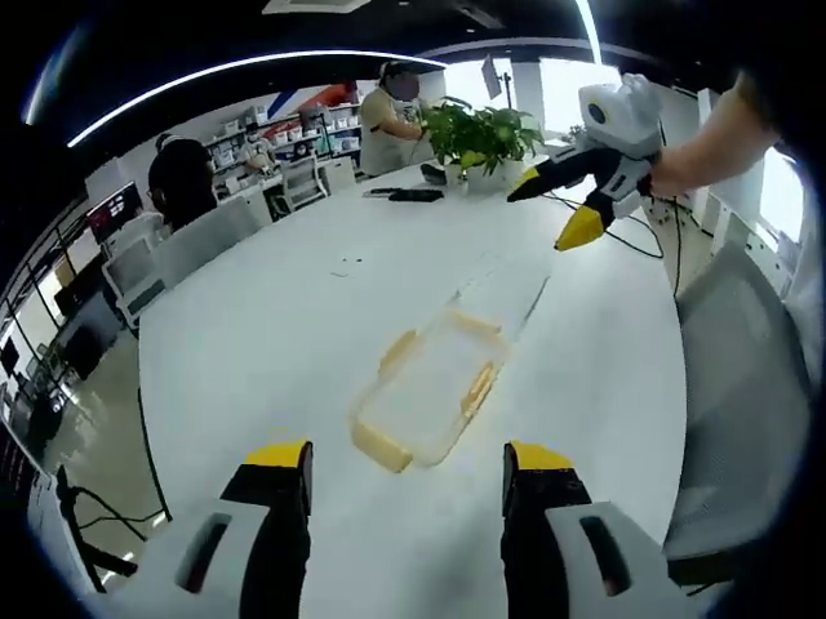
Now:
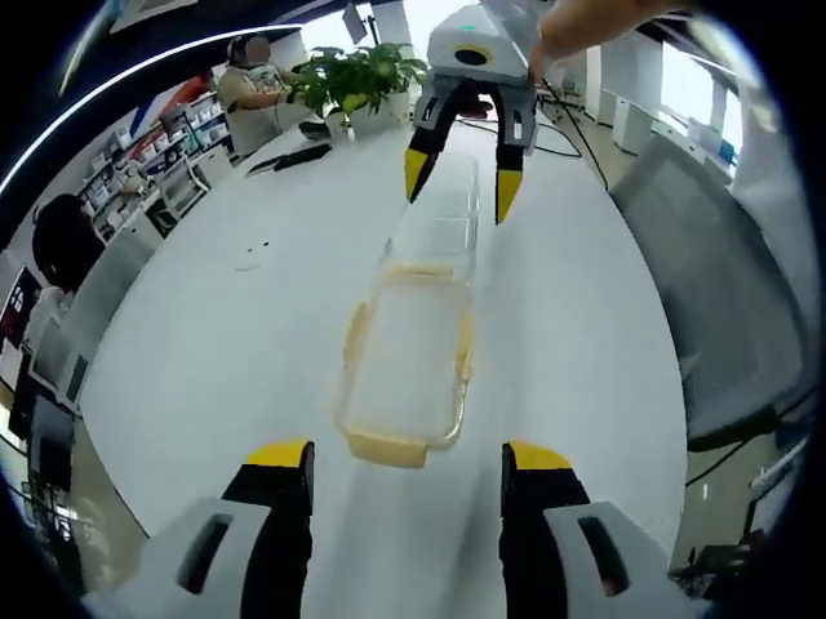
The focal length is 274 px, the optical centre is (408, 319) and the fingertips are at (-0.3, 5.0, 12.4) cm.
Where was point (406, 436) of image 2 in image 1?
[399, 441]
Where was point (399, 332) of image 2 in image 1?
[433, 363]
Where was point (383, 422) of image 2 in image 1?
[386, 427]
